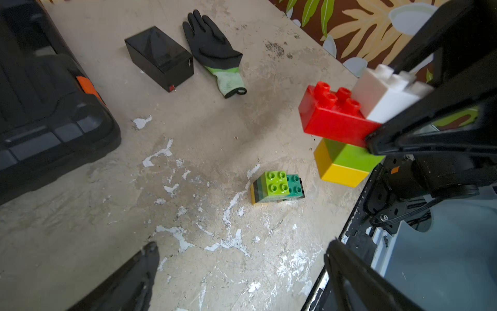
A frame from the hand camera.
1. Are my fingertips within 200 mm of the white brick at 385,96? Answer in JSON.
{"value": true}
